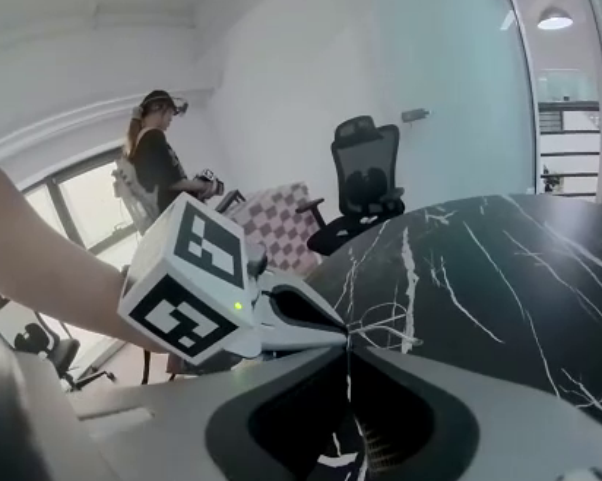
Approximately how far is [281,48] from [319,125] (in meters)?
0.807

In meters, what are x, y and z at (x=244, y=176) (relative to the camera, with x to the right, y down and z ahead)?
(-0.689, -0.764, 2.627)

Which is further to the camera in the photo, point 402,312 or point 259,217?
point 259,217

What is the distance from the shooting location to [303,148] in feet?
6.467

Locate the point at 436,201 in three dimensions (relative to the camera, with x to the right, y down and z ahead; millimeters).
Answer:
(1038, -314, 1473)

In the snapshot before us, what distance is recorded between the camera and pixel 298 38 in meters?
1.487

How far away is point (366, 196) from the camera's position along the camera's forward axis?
1465mm

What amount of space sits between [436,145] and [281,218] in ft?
3.961

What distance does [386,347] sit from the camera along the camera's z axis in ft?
0.814

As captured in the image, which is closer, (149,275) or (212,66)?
(149,275)

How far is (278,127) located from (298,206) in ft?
3.389

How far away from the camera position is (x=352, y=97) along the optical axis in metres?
1.486

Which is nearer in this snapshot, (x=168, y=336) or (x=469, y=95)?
(x=168, y=336)

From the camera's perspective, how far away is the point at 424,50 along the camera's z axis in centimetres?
103.1

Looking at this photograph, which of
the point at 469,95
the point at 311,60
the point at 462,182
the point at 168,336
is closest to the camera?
the point at 168,336

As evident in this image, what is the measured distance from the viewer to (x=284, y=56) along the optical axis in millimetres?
1638

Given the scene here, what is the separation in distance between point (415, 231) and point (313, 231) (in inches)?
44.81

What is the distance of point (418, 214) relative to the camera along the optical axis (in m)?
0.540

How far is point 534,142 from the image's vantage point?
2.849 ft

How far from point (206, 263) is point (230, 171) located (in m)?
2.887

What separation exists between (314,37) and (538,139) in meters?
1.861

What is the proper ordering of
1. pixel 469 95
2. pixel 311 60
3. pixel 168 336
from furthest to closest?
pixel 311 60 → pixel 469 95 → pixel 168 336

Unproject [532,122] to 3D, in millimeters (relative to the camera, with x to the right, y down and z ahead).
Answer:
(1457, -803, 819)
